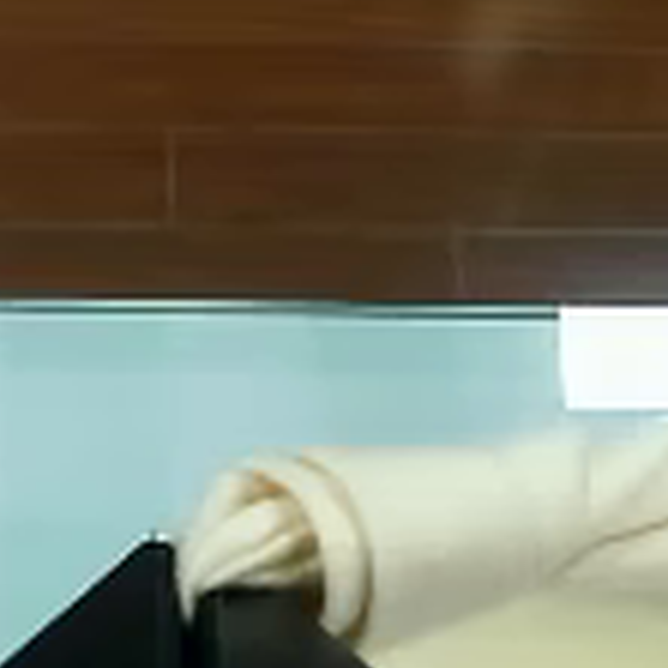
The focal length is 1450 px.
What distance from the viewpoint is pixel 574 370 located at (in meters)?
0.375

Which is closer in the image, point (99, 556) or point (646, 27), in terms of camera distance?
point (99, 556)

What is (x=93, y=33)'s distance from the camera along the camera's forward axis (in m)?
0.426

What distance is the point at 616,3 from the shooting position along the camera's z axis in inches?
18.38

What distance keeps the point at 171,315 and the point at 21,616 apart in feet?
0.301

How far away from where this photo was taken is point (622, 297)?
1.285 ft

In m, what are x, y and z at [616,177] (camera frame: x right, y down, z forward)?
(0.079, -0.044, 0.418)

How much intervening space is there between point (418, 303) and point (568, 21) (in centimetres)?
12.7

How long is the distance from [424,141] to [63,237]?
0.109m

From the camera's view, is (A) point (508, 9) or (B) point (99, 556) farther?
(A) point (508, 9)

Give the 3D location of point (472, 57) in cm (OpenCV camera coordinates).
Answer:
(4.1, -8.3, 44.2)

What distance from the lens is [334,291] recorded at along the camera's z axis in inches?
14.92

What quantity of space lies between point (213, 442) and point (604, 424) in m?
0.098

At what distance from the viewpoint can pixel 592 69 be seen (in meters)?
0.445

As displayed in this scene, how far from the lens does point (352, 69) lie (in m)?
0.433

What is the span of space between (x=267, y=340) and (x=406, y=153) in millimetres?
80

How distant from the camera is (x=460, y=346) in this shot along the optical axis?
14.77 inches

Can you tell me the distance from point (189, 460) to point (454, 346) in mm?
78

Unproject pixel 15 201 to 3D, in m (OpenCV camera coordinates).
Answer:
(-0.085, -0.036, 0.383)

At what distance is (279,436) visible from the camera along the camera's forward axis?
349 millimetres
